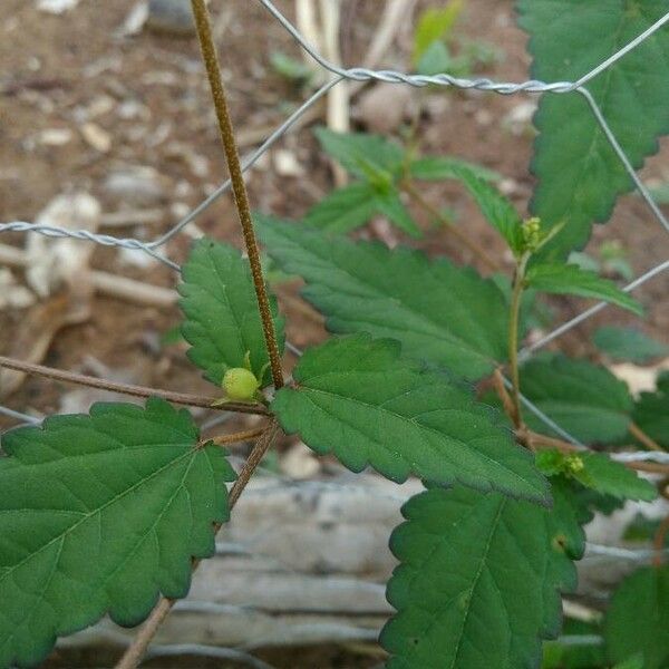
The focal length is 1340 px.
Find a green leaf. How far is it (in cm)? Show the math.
Position in the image: (400, 420)
Endpoints: (293, 376), (545, 481)
Apparent size = sqrt((545 - 293)**2 + (481 - 376)**2) = 273 px
Physical size ~ 4.3 cm
Distance = focal length * physical size / apparent size = 1340 * 4.3 / 273 = 21.1 cm
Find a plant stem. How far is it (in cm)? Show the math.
Position in the image: (166, 602)
Endpoints: (126, 667), (275, 422)
Apparent size = sqrt((275 - 126)**2 + (667 - 422)**2) = 287 px
Physical size ~ 4.9 cm
Distance = focal length * physical size / apparent size = 1340 * 4.9 / 287 = 22.9 cm
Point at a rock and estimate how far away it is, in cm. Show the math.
Position in the image: (136, 185)
Endpoints: (104, 183), (165, 190)
Apparent size = sqrt((165 - 104)**2 + (190 - 183)**2) = 61 px
Physical size ~ 2.1 cm
Distance = focal length * physical size / apparent size = 1340 * 2.1 / 61 = 46.1 cm
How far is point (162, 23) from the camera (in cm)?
53.7
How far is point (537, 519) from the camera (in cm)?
23.7
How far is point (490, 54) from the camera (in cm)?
54.6
